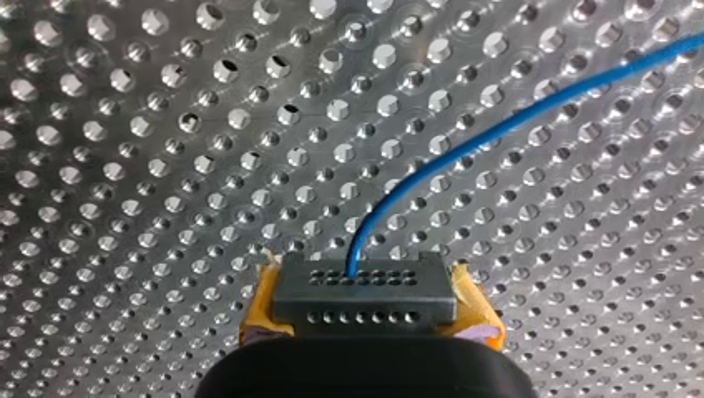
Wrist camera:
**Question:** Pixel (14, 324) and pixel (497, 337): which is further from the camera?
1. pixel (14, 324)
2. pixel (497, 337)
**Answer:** 1

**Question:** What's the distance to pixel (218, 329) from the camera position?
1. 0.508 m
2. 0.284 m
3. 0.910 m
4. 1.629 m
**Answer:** 2

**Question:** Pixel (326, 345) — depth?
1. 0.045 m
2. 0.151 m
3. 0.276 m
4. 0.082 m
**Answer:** 4

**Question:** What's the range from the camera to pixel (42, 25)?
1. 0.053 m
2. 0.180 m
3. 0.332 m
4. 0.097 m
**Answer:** 2

